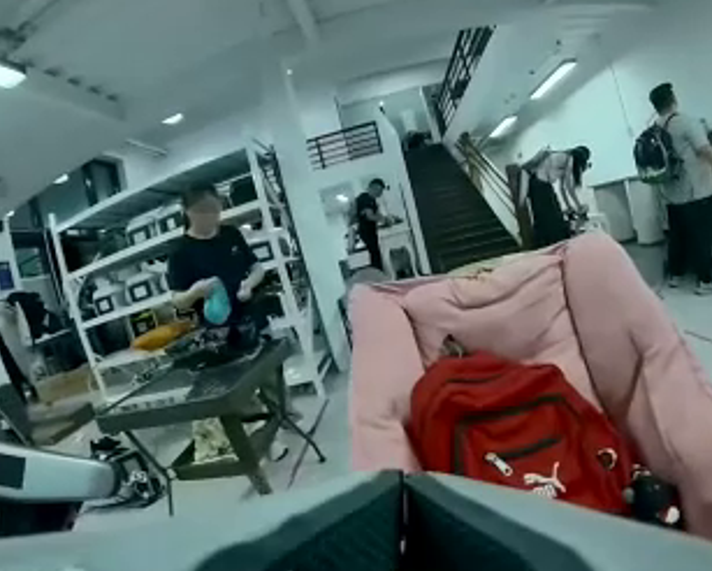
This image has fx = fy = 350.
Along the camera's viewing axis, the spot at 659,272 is 2.72 m out.
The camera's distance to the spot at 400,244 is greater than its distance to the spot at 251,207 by 2.48 m.
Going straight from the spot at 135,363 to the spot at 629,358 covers 3.27 m.
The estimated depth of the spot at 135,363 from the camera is 2.72 m.
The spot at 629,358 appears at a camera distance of 0.54 m.
